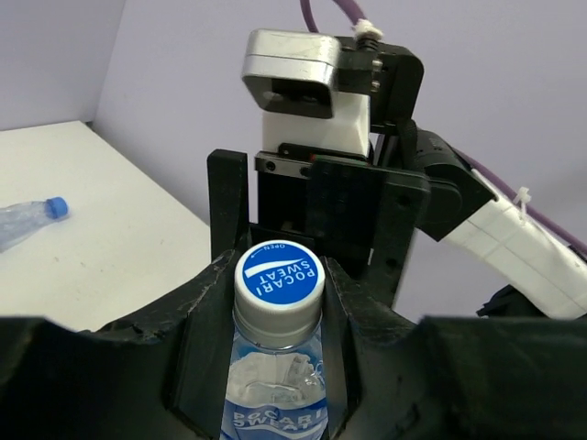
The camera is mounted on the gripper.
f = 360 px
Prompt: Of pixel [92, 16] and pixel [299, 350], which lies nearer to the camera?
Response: pixel [299, 350]

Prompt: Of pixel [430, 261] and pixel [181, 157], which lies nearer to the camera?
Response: pixel [430, 261]

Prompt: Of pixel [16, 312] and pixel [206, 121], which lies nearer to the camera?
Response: pixel [16, 312]

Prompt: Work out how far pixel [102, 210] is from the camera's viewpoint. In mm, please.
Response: 665

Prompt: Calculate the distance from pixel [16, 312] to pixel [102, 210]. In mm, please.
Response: 245

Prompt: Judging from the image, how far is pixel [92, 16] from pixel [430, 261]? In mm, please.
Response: 793

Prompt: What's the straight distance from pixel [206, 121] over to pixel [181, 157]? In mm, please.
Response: 110

